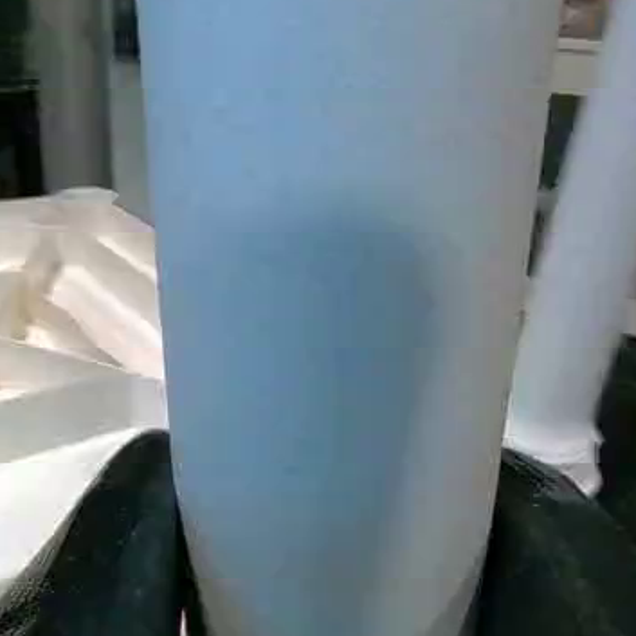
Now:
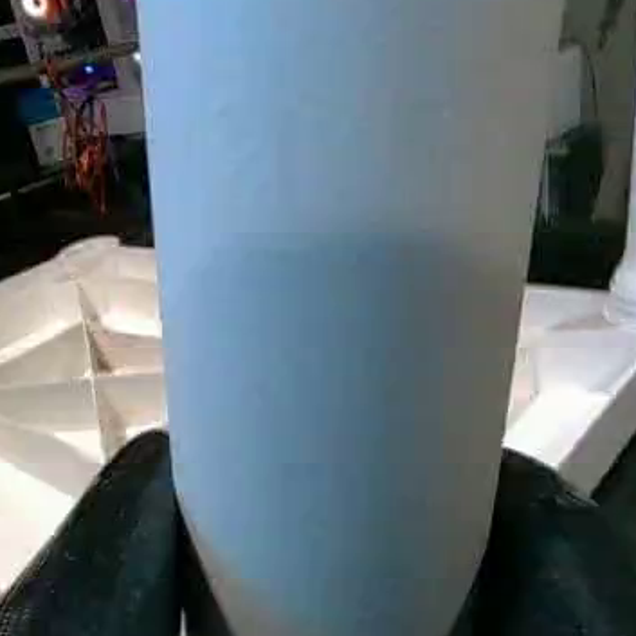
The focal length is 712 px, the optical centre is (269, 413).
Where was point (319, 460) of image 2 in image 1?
moved
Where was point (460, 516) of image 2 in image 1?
on the gripper
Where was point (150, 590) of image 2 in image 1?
on the gripper
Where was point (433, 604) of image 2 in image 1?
on the gripper
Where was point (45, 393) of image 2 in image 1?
out of view
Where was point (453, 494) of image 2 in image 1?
on the gripper
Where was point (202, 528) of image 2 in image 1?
on the gripper
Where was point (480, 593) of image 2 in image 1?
on the gripper
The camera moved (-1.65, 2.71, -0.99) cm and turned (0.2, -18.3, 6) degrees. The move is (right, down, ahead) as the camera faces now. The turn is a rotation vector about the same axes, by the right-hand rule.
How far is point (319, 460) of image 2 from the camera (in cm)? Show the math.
In image 1: it moved, so can't triangulate
Estimated depth ≈ 6.0 cm
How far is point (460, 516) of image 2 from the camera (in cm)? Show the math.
In image 1: it moves with the camera, so can't triangulate
Estimated depth ≈ 6.6 cm
